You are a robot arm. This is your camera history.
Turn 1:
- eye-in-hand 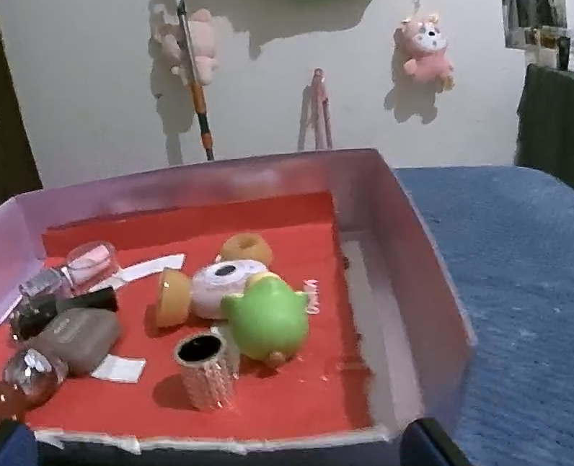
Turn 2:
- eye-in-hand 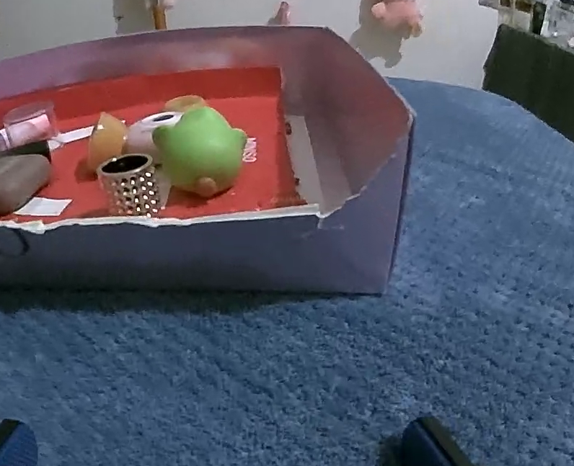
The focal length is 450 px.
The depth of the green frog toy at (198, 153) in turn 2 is 200 mm.
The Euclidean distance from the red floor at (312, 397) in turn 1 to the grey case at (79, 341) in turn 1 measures 134 mm.
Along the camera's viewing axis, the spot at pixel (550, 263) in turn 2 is 187 mm out.
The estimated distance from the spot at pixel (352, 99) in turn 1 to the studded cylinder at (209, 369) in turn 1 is 1383 mm.
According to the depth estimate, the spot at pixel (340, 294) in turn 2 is 162 mm from the camera.
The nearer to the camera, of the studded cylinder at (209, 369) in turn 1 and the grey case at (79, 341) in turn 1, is the studded cylinder.
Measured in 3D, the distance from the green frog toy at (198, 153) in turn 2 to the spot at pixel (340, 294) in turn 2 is 93 mm.
